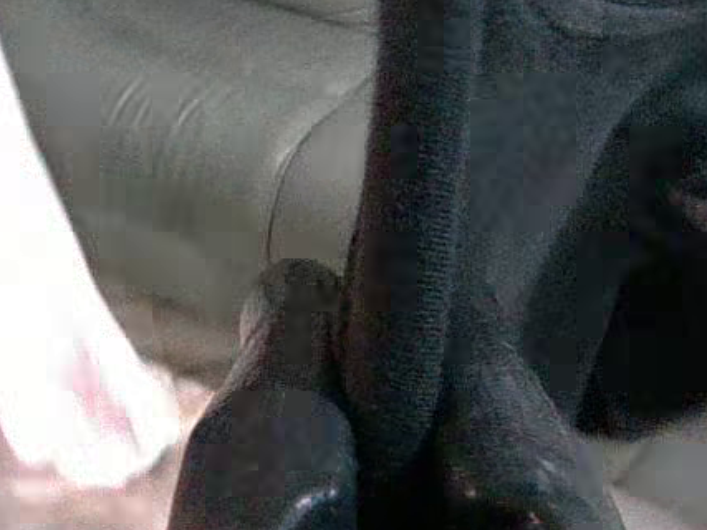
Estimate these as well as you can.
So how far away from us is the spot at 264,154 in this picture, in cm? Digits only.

83.5

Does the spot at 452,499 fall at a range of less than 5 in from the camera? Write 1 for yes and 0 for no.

1

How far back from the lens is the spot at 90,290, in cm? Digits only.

67.8

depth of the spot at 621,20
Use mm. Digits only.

90

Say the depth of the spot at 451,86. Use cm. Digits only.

5.8

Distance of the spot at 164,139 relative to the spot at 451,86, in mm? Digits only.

840

